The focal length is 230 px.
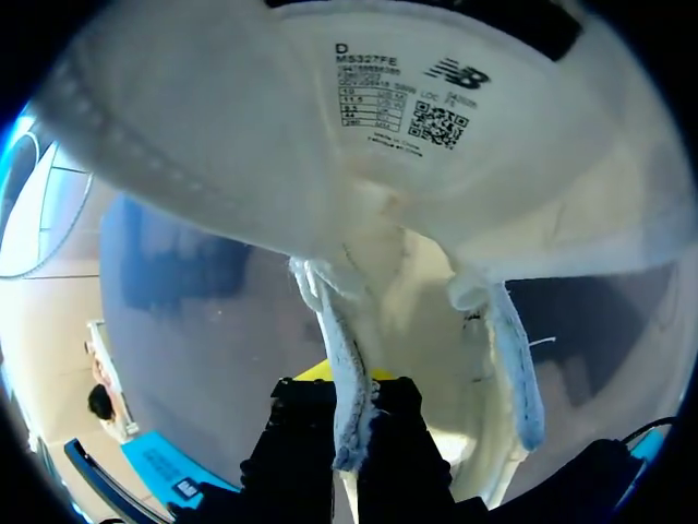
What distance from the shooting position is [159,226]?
0.249m

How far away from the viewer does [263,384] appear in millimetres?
189

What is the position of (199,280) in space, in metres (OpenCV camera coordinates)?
(-0.161, 0.013, 0.214)

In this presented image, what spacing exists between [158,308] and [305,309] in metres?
0.260

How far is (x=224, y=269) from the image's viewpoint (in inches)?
7.89

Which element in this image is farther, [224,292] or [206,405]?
[206,405]

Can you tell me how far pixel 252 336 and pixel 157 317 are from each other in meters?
0.210

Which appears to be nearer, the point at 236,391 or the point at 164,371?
the point at 236,391

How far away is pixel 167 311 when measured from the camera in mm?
242

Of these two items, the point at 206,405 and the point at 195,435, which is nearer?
the point at 206,405

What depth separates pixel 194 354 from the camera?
223mm

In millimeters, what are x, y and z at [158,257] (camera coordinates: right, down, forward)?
(-270, -15, 249)

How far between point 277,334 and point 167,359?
24.1 cm

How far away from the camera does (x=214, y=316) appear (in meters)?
0.207

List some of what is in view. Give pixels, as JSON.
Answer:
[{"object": "tongue", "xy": [393, 104]}]

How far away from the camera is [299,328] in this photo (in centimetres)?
17.5

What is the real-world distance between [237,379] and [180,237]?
0.590 feet

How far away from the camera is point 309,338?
0.172m
